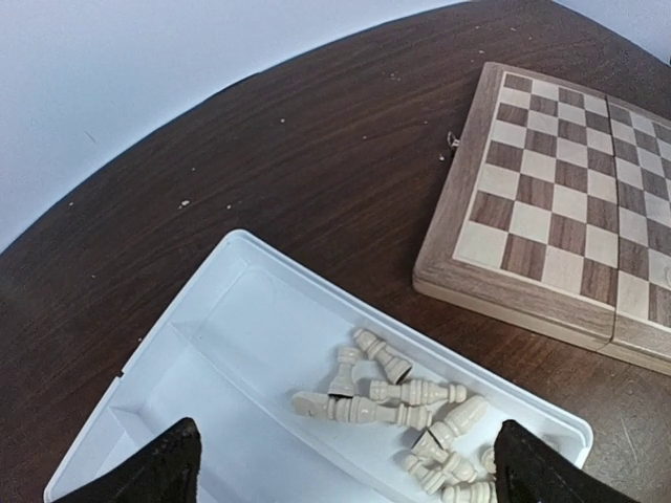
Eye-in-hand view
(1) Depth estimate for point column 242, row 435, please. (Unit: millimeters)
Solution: 210 mm.
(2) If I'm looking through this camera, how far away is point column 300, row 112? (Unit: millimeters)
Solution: 368 mm.
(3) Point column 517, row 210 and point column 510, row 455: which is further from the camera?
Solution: Point column 517, row 210.
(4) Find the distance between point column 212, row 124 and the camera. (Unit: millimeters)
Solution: 390 mm.
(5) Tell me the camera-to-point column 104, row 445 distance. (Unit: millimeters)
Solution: 198 mm.
